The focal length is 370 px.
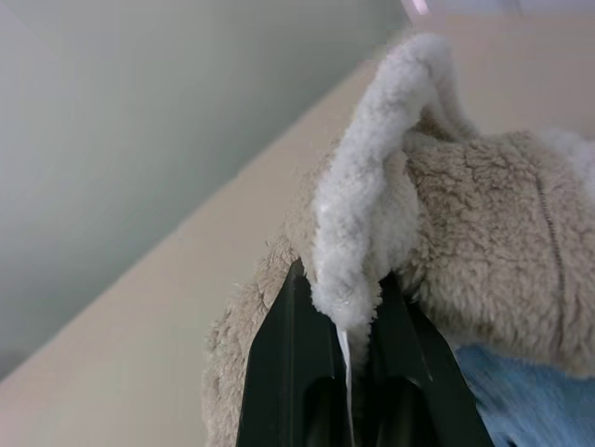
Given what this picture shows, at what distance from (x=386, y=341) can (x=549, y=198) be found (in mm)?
46

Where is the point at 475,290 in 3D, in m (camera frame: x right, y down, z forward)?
(0.036, 0.013, 0.071)

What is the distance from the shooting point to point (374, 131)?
0.209 feet

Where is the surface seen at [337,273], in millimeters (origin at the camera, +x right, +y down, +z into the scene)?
(7, 8, 62)

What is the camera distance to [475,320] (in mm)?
71

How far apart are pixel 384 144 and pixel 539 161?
0.130 feet

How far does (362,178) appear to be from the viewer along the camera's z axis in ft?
0.204

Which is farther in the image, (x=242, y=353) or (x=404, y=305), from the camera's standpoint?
(x=242, y=353)

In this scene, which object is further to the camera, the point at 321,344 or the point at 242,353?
the point at 242,353

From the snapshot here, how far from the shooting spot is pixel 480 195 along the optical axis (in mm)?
78

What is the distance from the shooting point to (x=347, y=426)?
0.060 metres

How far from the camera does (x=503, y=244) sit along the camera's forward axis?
0.072m

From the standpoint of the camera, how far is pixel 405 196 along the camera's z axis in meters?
0.071

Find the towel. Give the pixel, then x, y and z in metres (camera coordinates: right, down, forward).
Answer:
[464, 233], at (0.035, 0.002, 0.075)

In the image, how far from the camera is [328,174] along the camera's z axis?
0.066 metres
